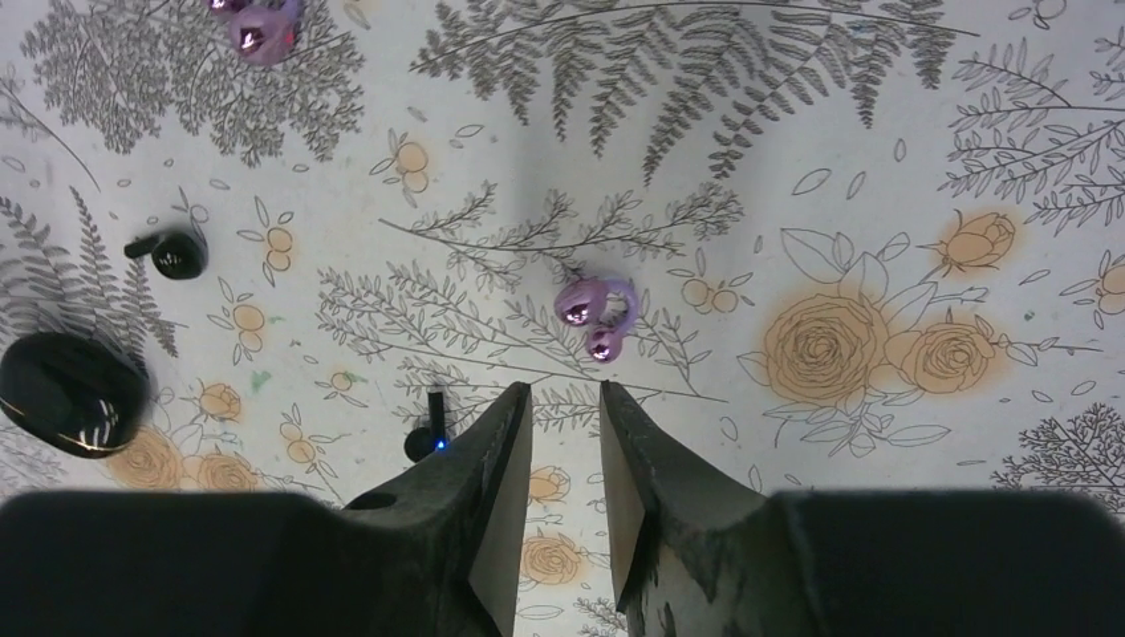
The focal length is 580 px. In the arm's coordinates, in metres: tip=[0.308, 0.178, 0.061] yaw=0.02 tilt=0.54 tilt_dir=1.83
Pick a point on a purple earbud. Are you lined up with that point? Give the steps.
Purple earbud: pixel (584, 299)
Where the gripper would land: (589, 324)
Gap right in the image ≈ -0.001 m
Gap up in the image ≈ 0.009 m
Image right, in the arm's axes = (cos(yaw), sin(yaw)) = (cos(0.02), sin(0.02)) = (1.000, 0.020)
Image up, in the arm's axes = (-sin(yaw), cos(yaw)) = (-0.020, 1.000)
Move = gap right × image right + gap up × image up = -0.001 × (1.000, 0.020) + 0.009 × (-0.020, 1.000) = (-0.001, 0.009) m
Target = tip + move = (0.308, 0.178) + (-0.001, 0.009) = (0.307, 0.187) m
Distance to move = √((-0.001)² + 0.009²) = 0.009 m
Lined up (within 0.02 m)? 0.009 < 0.02, so yes
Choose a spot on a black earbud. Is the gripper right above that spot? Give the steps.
Black earbud: pixel (177, 251)
Where the gripper would land: (589, 324)
Gap right in the image ≈ -0.149 m
Gap up in the image ≈ 0.025 m
Image right, in the arm's axes = (cos(yaw), sin(yaw)) = (cos(0.02), sin(0.02)) = (1.000, 0.020)
Image up, in the arm's axes = (-sin(yaw), cos(yaw)) = (-0.020, 1.000)
Move = gap right × image right + gap up × image up = -0.149 × (1.000, 0.020) + 0.025 × (-0.020, 1.000) = (-0.149, 0.022) m
Target = tip + move = (0.308, 0.178) + (-0.149, 0.022) = (0.159, 0.200) m
Distance to move = √((-0.149)² + 0.022²) = 0.151 m
Lined up (within 0.02 m)? 0.151 ≥ 0.02, so no
